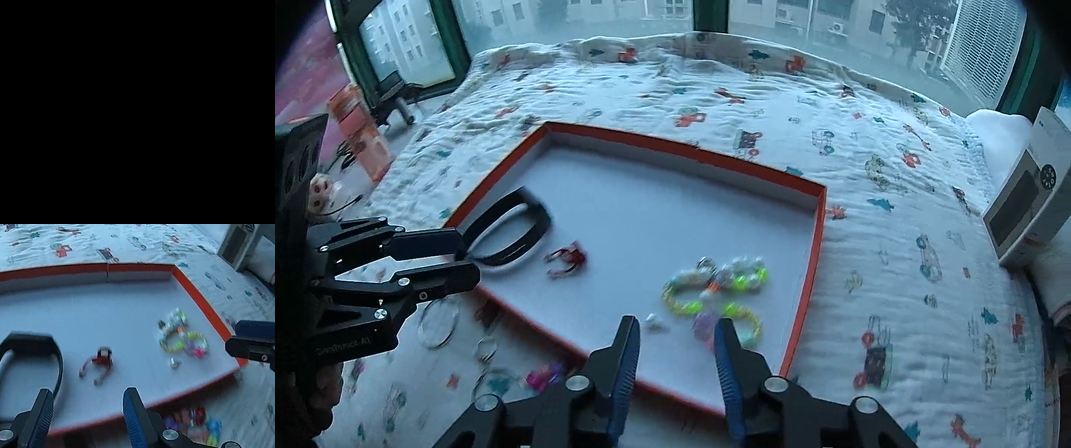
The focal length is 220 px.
Q1. Which object, the spot at pixel <194, 426> or the spot at pixel <106, 443>, has more distance to the camera?
A1. spot at pixel <194, 426>

Q2. Work out whether the spot at pixel <106, 427> or the spot at pixel <143, 266> is the more distant one.
A2. spot at pixel <143, 266>

Q3. Depth reading at the spot at pixel <126, 327> in m?
A3. 0.249

Q4. depth of the spot at pixel <221, 255>
In m, please.
A4. 0.504

Q5. In the actual world, the spot at pixel <194, 426> is how far from the spot at pixel <106, 443> in m?
A5. 0.089

Q6. distance camera the spot at pixel <235, 259>
In m, please.
A6. 0.478

